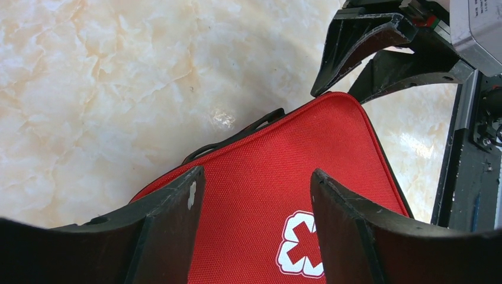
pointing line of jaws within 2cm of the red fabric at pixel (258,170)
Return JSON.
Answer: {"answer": false}
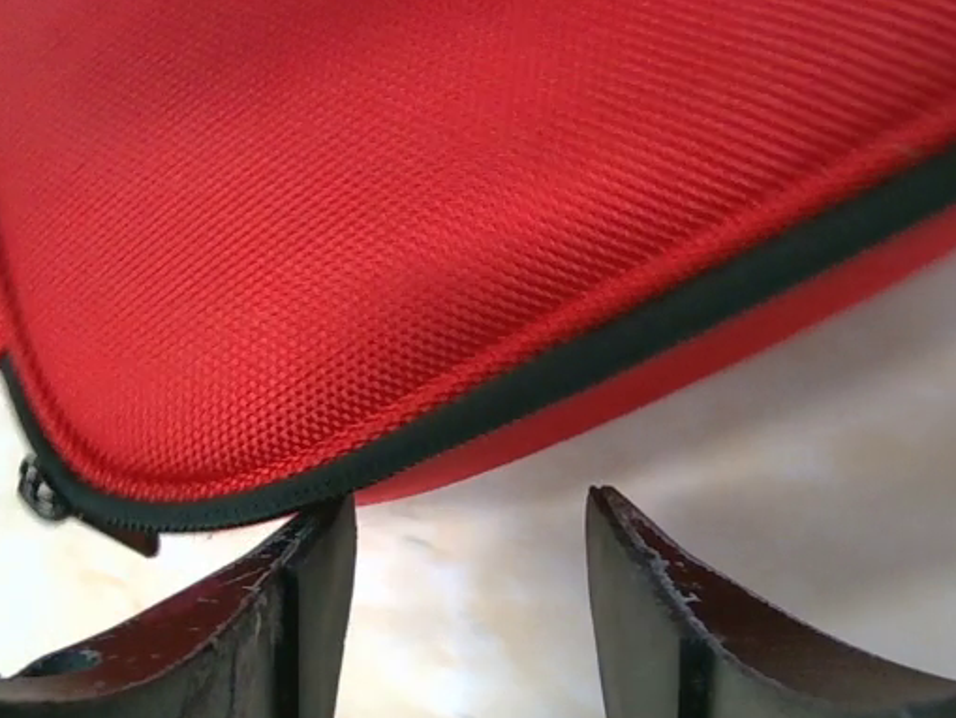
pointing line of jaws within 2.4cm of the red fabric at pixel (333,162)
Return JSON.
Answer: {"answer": false}
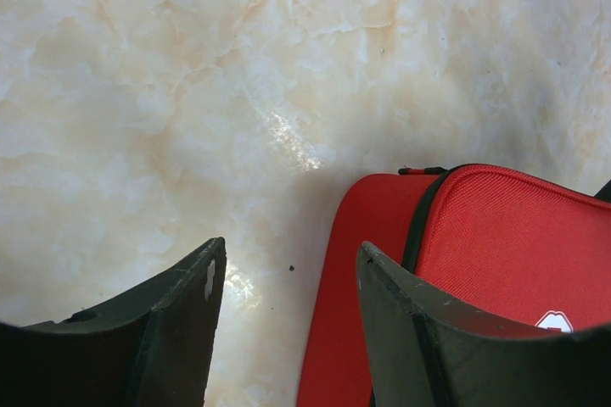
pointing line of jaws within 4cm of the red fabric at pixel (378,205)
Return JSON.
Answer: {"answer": false}
